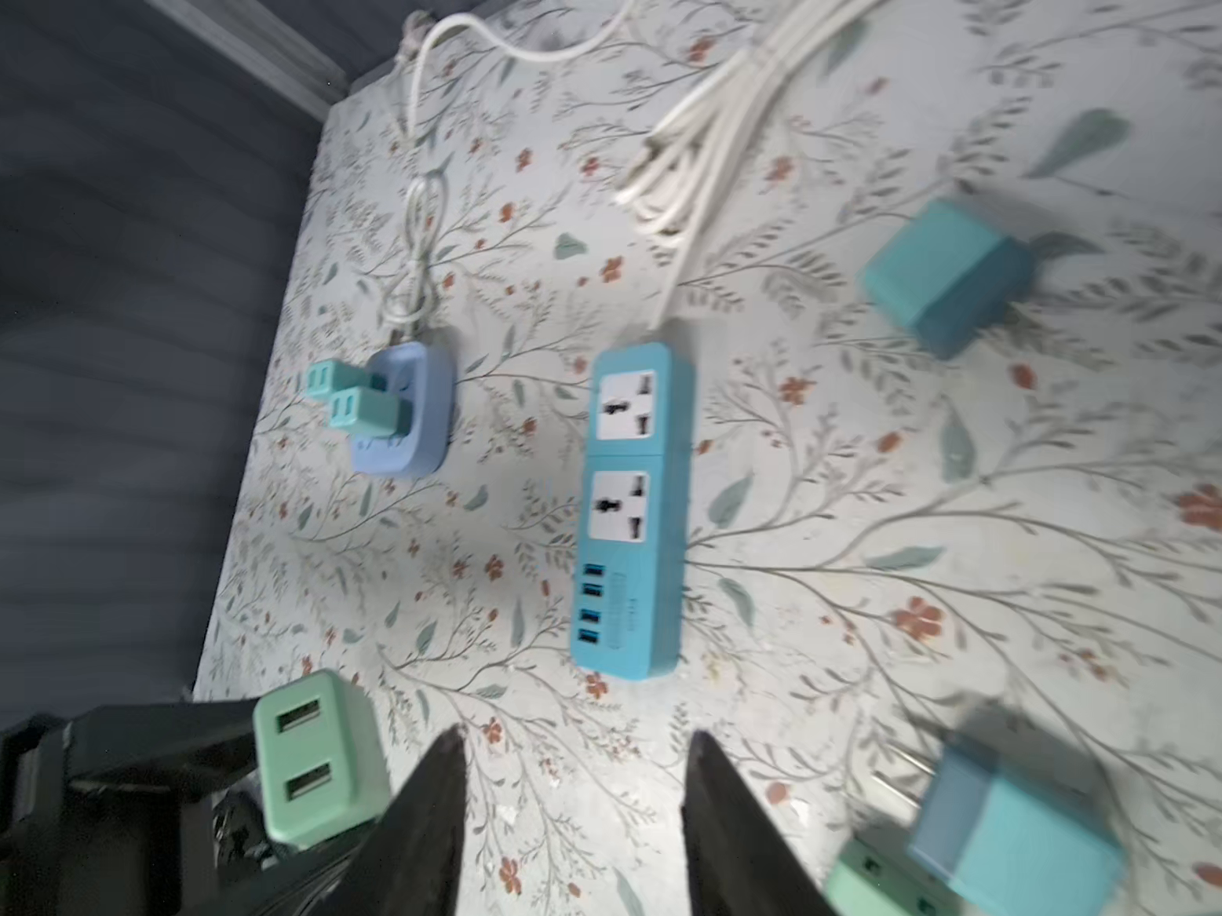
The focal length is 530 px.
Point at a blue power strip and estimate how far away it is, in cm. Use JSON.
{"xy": [636, 479], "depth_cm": 26.9}
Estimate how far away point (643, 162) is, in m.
0.295
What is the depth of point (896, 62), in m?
0.251
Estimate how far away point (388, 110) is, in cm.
56.5
